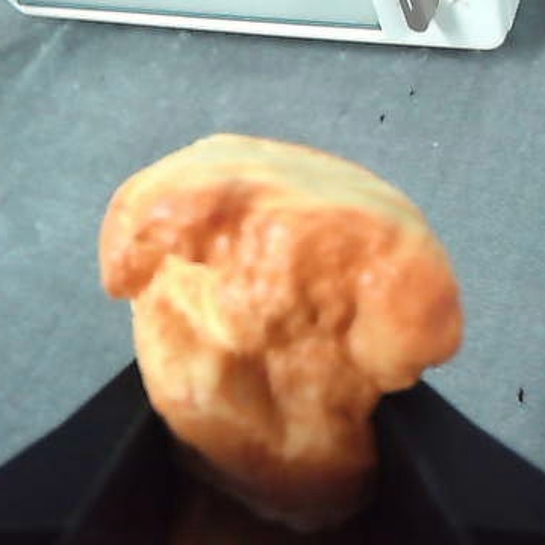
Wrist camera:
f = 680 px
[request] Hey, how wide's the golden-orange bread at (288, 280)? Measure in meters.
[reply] roughly 0.042 m
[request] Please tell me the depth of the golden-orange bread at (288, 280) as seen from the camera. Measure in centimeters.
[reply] Depth: 7.9 cm.
